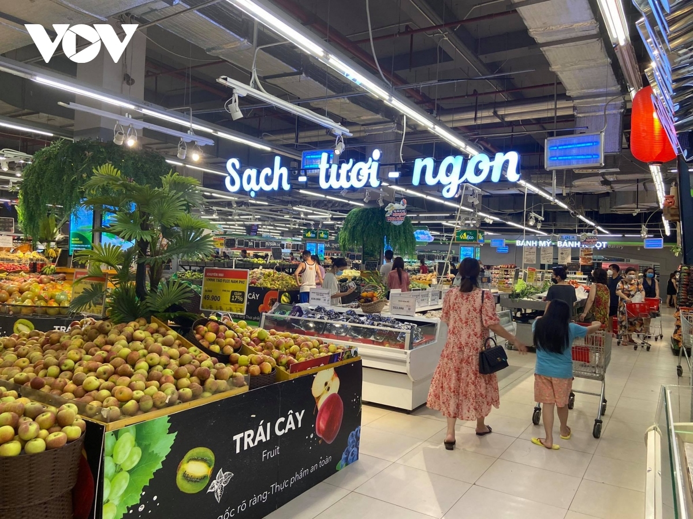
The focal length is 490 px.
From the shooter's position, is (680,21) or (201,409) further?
(201,409)

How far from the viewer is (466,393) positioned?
4355 mm

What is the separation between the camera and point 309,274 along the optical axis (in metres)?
9.81

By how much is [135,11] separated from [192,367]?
514 centimetres

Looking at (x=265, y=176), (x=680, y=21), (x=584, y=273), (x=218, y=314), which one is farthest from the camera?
(x=584, y=273)

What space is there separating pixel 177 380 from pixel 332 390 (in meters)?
1.32

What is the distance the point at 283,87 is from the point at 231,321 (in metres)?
5.95

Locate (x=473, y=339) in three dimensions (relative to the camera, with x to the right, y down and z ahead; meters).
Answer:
(1.12, 0.71, 4.32)

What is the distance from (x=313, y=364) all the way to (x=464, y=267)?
1661 millimetres

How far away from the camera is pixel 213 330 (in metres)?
3.49

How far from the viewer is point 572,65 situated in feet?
23.8

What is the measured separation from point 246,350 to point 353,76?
332 centimetres

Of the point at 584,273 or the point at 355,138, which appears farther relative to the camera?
the point at 584,273

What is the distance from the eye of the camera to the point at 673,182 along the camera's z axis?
14.1 metres

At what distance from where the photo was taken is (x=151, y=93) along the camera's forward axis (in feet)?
42.9

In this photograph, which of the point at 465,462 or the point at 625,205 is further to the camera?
the point at 625,205

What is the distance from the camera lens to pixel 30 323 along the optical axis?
185 inches

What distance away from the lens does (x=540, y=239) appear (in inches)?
993

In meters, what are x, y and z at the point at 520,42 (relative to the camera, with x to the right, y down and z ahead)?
(3.24, -4.05, 9.12)

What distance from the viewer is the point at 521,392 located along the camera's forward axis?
250 inches

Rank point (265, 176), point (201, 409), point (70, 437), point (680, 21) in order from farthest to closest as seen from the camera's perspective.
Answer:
point (265, 176) > point (201, 409) > point (70, 437) > point (680, 21)

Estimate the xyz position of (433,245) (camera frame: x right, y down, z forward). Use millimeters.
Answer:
(7578, -1225, 42344)

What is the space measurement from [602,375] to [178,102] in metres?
12.6
